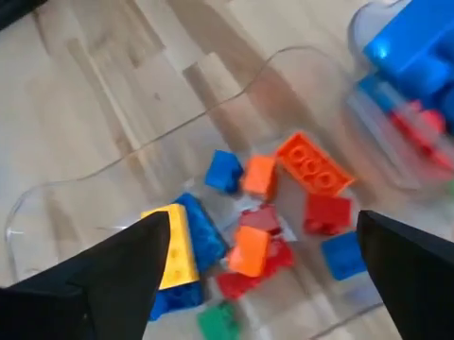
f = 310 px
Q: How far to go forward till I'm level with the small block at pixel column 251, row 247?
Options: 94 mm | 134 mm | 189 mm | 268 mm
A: 94 mm
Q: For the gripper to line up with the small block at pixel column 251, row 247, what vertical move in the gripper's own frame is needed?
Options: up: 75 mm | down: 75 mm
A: down: 75 mm
